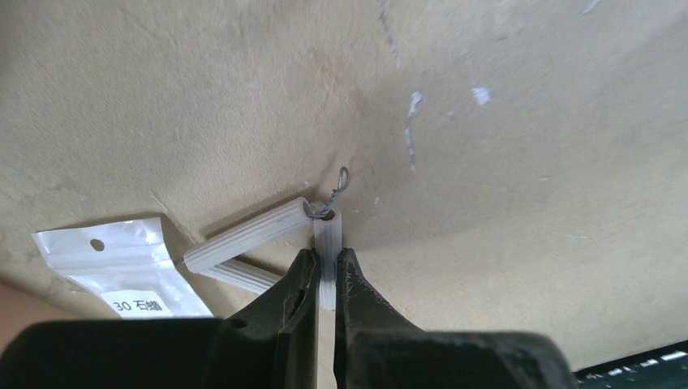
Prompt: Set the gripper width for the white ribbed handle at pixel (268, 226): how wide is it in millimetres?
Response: 11

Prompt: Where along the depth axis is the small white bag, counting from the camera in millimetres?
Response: 148

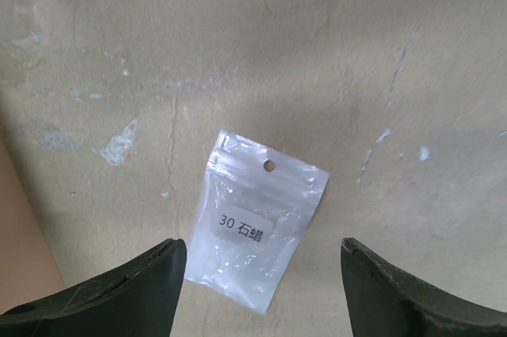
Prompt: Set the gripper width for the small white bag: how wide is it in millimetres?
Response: 58

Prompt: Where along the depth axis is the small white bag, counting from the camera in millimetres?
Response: 176

